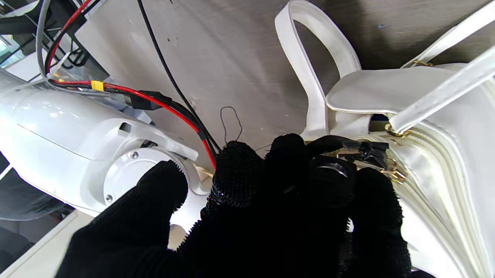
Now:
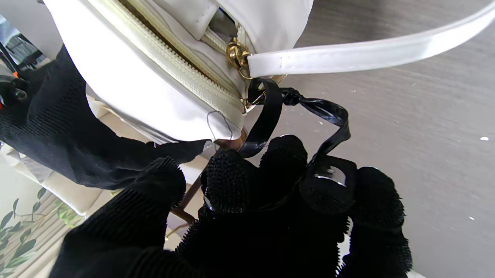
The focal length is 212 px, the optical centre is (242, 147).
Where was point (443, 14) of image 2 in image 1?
out of view
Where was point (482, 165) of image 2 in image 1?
out of view
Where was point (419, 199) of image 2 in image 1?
out of view
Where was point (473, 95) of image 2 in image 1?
out of view
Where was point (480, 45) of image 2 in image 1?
out of view
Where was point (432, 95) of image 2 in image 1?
out of view
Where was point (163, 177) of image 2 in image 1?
on the gripper
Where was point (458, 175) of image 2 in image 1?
out of view
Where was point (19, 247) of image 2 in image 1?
out of view
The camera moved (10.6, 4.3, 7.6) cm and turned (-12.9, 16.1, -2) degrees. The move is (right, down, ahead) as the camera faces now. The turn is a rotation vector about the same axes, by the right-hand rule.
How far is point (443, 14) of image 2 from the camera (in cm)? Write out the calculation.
In image 1: out of view, so can't triangulate
Depth ≈ 10.5 cm
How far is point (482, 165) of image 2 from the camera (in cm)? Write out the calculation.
In image 1: out of view, so can't triangulate
Depth ≈ 15.8 cm
